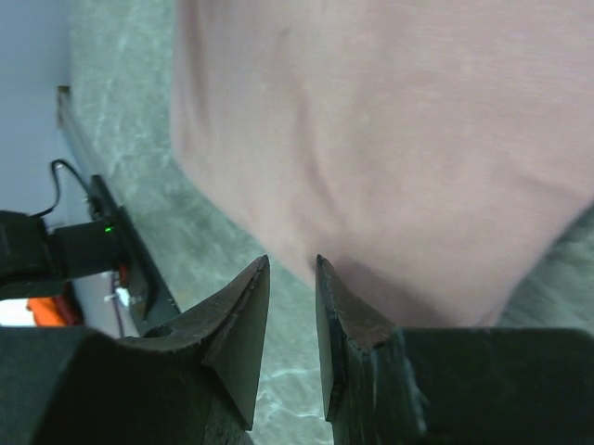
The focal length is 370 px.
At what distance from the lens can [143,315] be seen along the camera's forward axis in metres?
0.418

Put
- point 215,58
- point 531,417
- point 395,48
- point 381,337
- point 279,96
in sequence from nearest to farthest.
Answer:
1. point 531,417
2. point 381,337
3. point 395,48
4. point 279,96
5. point 215,58

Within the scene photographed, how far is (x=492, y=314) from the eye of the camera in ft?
0.421

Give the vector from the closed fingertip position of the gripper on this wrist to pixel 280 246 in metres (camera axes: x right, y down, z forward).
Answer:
(-0.009, -0.003, 0.066)

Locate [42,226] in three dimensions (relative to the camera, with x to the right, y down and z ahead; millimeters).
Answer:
(-281, 6, 386)

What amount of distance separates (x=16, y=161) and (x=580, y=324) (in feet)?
2.463

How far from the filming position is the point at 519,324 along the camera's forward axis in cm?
12.4

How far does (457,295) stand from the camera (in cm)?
13.7

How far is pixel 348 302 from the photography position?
0.095m

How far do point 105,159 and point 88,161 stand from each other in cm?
8.3

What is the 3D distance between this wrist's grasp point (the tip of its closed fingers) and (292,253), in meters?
0.059

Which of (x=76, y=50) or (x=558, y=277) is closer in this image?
(x=558, y=277)

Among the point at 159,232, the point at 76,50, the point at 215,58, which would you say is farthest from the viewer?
the point at 76,50

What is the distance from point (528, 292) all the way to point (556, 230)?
0.023 meters

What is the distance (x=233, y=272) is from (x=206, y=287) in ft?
0.171

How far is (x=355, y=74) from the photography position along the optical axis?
0.516ft

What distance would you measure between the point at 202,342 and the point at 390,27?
0.134 m

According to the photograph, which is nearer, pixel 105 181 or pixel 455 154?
pixel 455 154

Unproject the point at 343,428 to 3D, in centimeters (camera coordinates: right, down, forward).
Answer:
(0.8, 4.2, 7.3)

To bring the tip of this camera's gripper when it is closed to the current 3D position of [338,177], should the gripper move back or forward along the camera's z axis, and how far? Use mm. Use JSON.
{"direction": "forward", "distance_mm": 26}

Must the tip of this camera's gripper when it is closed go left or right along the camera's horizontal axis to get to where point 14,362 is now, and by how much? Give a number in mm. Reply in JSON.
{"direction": "left", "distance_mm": 20}

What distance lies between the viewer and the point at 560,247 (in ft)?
0.368

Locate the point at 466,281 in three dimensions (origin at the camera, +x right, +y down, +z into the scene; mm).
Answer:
(60, 23, 135)

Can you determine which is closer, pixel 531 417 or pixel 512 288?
pixel 531 417

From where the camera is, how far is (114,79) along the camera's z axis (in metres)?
0.379

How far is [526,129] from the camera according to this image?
0.114m

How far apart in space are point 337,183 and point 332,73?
0.165 ft
